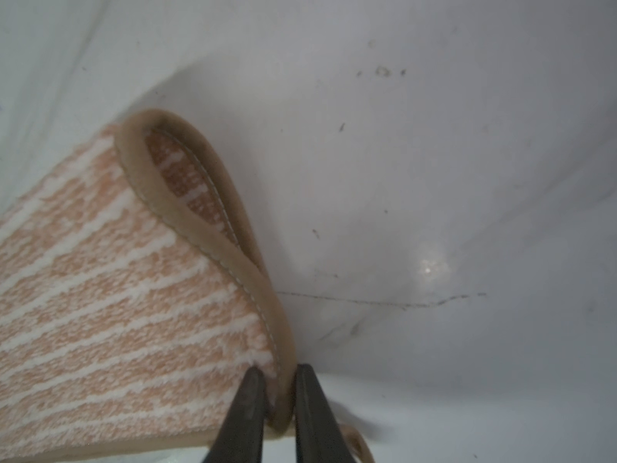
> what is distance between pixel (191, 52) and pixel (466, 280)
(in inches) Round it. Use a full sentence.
The straight-line distance between pixel (191, 52) and pixel (466, 280) is 4 in.
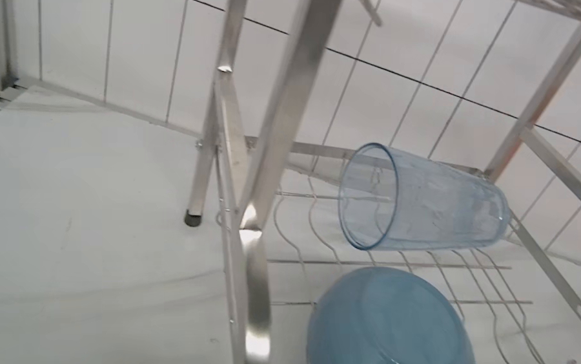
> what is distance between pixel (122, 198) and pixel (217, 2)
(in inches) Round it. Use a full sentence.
The straight-line distance between pixel (122, 198) and pixel (217, 2) is 8 in.
